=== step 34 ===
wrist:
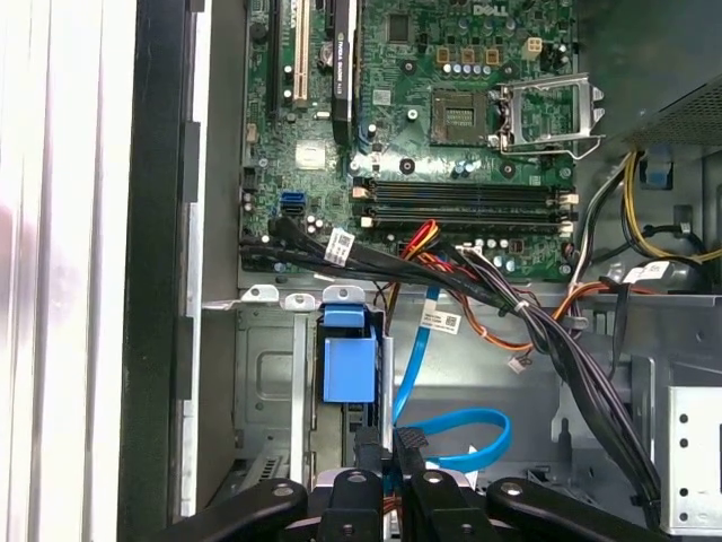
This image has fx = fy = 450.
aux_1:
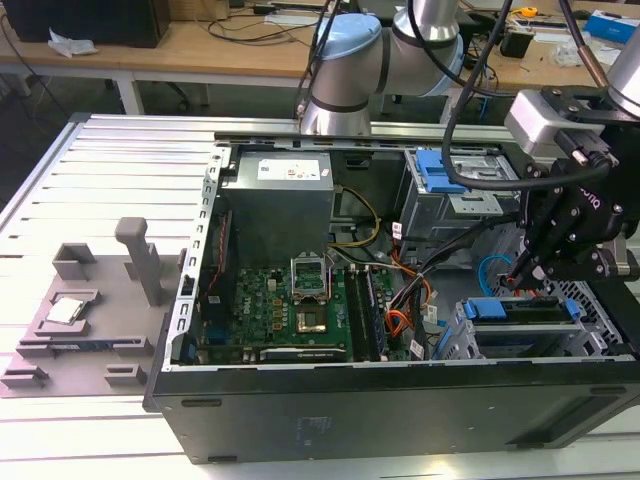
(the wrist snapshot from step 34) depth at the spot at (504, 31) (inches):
13.2
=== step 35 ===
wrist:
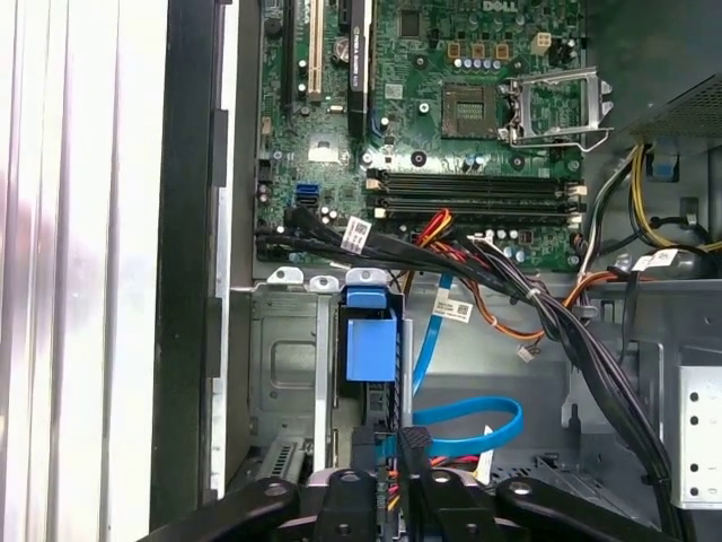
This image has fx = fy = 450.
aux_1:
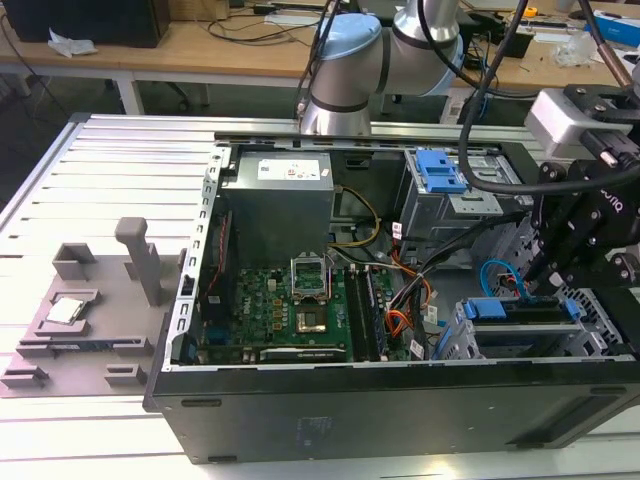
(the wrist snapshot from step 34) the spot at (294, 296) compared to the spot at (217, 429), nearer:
spot at (294, 296)
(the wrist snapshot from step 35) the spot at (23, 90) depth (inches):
13.7
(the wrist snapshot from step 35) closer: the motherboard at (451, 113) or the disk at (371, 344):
disk
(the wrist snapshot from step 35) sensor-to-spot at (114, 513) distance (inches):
13.5
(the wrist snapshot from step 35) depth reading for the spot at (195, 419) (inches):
6.8
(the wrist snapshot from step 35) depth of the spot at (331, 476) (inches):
4.7
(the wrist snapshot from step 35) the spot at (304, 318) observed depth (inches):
13.5
